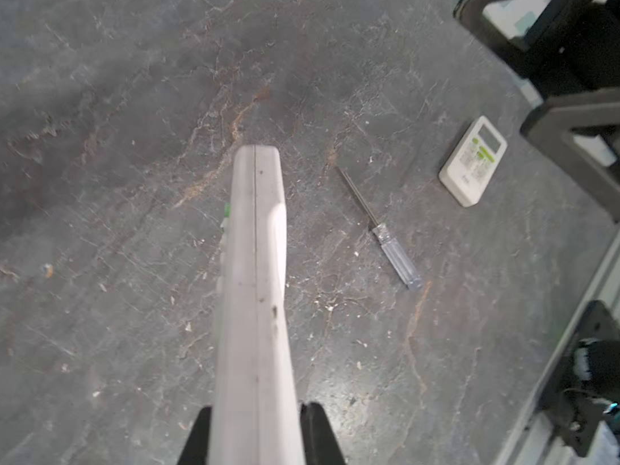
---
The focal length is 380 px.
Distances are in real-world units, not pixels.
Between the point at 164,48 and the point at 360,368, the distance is 34.7 centimeters.
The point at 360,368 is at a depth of 37.1 centimeters.
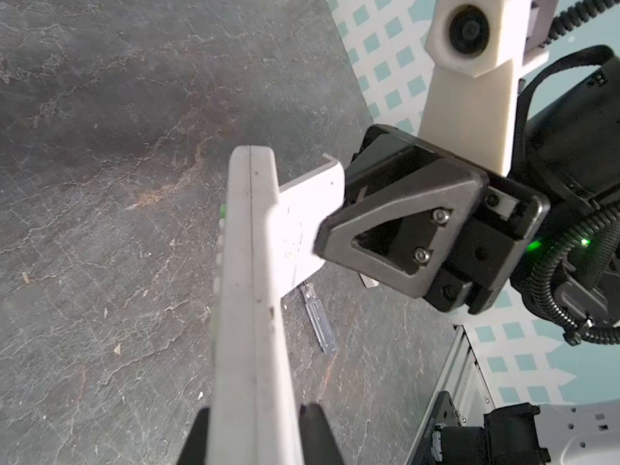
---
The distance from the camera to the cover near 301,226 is 15.4 centimeters.
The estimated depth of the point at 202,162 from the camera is 35.7 centimeters.
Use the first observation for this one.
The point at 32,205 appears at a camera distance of 26.3 centimeters.
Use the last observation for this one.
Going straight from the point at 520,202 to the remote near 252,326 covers 16.2 centimeters.
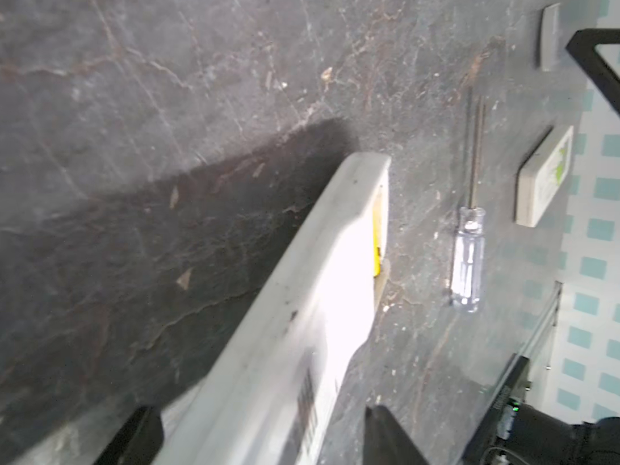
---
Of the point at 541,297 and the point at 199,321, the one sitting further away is the point at 541,297.
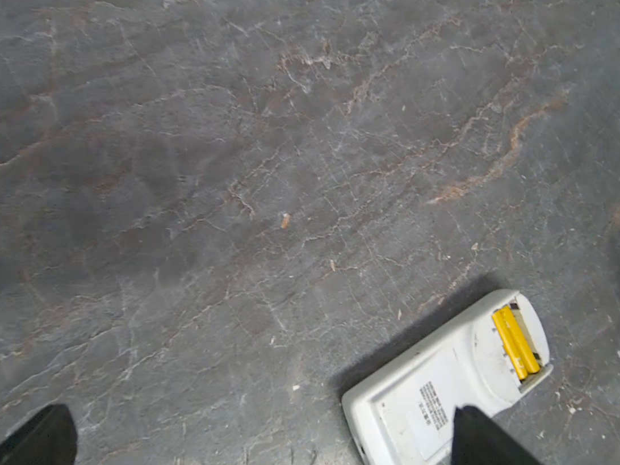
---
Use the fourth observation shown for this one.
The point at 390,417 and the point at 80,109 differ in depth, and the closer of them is the point at 80,109.
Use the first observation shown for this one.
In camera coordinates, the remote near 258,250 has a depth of 9.7 centimeters.
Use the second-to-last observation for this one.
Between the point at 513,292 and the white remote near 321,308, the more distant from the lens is the point at 513,292.
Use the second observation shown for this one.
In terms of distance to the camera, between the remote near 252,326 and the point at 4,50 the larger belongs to the point at 4,50.
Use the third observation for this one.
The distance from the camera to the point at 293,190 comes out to 14.4 centimeters.
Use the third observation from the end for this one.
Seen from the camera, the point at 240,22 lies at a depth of 48.4 centimeters.
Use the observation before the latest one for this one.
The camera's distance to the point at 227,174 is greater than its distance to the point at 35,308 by 3.6 centimeters.
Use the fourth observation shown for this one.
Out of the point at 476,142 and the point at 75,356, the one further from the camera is the point at 476,142.
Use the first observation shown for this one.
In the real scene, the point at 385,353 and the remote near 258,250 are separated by 32.2 centimeters, point to point.
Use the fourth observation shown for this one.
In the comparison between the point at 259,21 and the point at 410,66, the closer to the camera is the point at 259,21.
